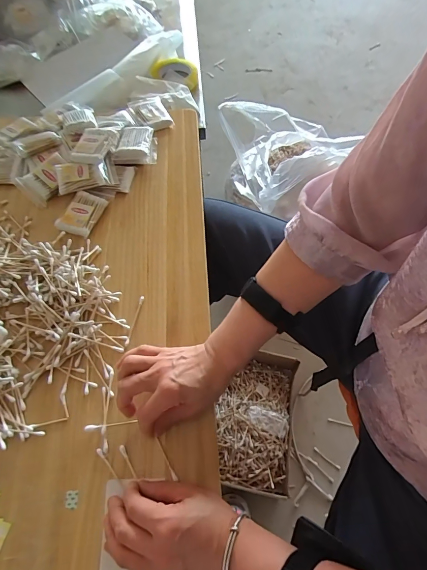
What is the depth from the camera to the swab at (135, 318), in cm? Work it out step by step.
Edges: (143, 296), (126, 346)
Real span across the view ≈ 7.3 cm
Apparent span = √((143 - 126)² + (346 - 296)²) = 53 px
Focal length ≈ 340 px
Distance = focal length · real span / apparent span = 340 · 7.3 / 53 = 46.8 cm
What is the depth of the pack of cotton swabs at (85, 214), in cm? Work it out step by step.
Edges: (93, 194), (68, 233)
Real span across the view ≈ 7.5 cm
Apparent span = √((93 - 68)² + (233 - 194)²) = 46 px
Distance = focal length · real span / apparent span = 340 · 7.5 / 46 = 55.4 cm
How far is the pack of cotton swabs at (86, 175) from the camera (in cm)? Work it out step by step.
Edges: (57, 180), (115, 171)
Real span across the view ≈ 10.0 cm
Apparent span = √((115 - 57)² + (180 - 171)²) = 59 px
Distance = focal length · real span / apparent span = 340 · 10.0 / 59 = 57.6 cm
